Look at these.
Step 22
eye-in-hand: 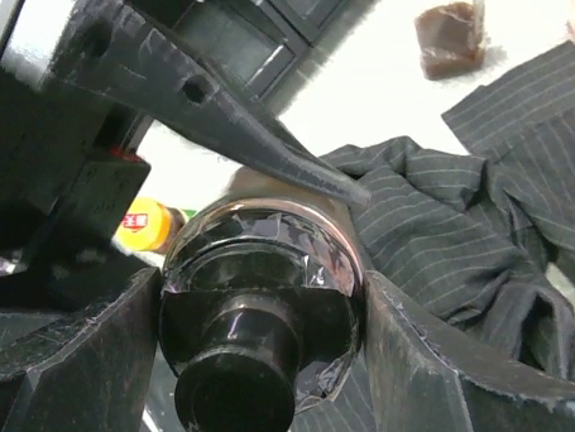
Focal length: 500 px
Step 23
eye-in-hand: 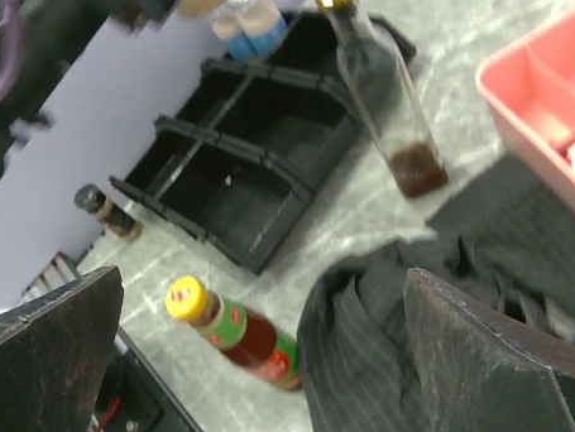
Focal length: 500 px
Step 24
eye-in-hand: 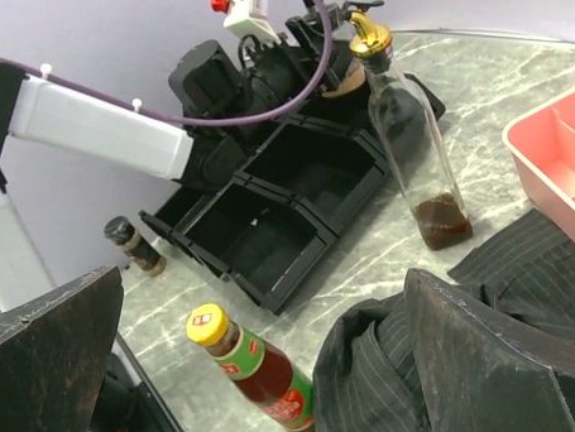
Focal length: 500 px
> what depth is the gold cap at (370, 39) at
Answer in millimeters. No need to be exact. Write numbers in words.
Four hundred four millimetres.
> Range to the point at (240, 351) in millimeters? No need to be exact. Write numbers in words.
Four hundred four millimetres.
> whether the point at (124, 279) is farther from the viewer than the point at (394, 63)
Yes.
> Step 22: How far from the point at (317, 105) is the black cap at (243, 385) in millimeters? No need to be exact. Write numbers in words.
Four hundred twelve millimetres.
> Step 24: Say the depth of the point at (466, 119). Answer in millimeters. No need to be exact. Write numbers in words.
Six hundred eighty-three millimetres.
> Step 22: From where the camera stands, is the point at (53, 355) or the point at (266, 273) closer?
The point at (53, 355).
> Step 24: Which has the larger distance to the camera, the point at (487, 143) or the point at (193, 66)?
The point at (487, 143).
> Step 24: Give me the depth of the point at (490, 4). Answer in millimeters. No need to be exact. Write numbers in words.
Seven hundred fifty-five millimetres.
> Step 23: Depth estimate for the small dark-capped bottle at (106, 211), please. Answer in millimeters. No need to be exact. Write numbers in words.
Seven hundred fourteen millimetres.
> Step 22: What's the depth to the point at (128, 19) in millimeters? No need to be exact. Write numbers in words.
One hundred twelve millimetres.
